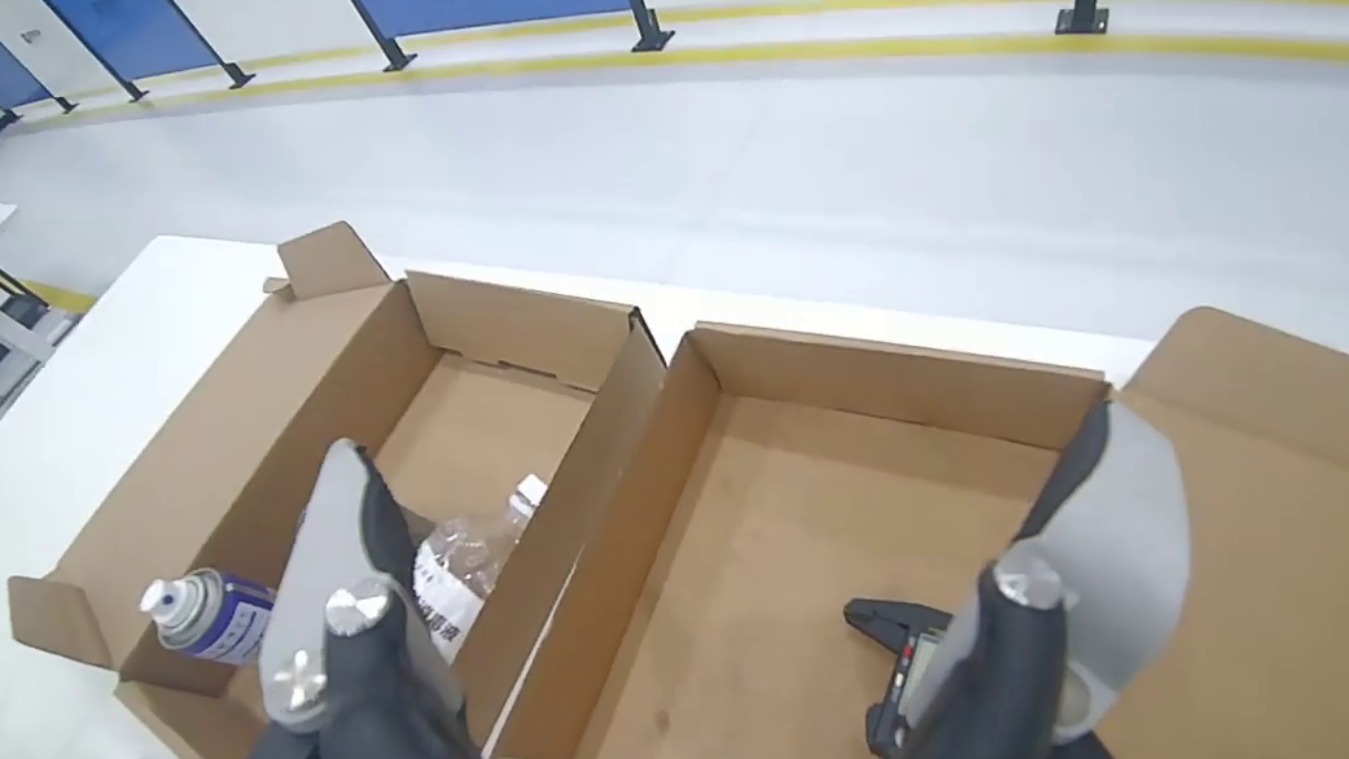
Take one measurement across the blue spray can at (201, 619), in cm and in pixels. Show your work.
True size ≈ 4.6 cm
Endpoints: (191, 656), (217, 569)
Size in the image = √((217 - 191)² + (656 - 569)²) = 91 px
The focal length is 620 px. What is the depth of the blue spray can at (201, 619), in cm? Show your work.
Depth = focal length × true size / size in the image = 620 × 4.6 / 91 = 31.3 cm
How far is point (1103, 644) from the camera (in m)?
0.081
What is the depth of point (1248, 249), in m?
1.284
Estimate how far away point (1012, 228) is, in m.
1.490
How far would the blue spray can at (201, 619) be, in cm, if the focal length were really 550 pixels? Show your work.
Depth = focal length × true size / size in the image = 550 × 4.6 / 91 = 27.8 cm
